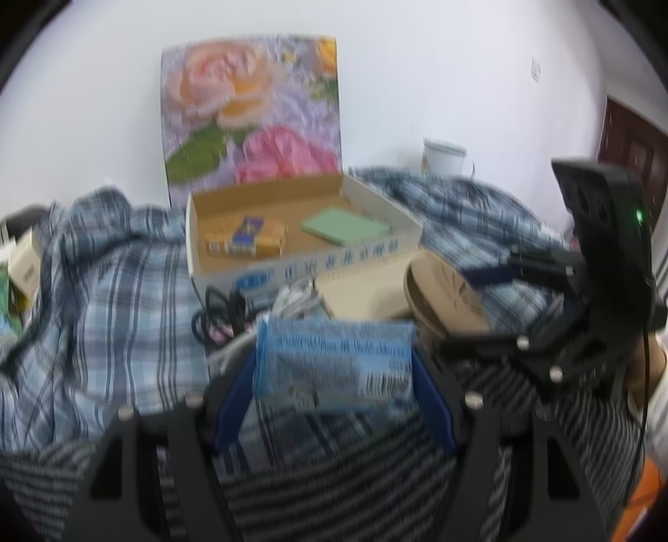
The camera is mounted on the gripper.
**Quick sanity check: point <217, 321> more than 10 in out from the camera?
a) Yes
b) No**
b

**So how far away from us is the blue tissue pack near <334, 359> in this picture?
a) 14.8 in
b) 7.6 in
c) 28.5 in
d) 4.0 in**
d

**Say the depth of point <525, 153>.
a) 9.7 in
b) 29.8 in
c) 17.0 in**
b

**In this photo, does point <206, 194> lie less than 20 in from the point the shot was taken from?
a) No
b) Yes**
b

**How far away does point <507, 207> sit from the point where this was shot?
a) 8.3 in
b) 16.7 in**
b

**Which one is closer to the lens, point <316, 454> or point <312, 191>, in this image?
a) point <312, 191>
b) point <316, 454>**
b

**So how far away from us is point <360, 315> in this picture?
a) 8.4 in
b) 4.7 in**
a

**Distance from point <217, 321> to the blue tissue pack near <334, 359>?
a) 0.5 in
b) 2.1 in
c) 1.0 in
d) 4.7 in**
d

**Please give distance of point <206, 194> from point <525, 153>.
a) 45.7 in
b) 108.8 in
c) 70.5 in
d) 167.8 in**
a

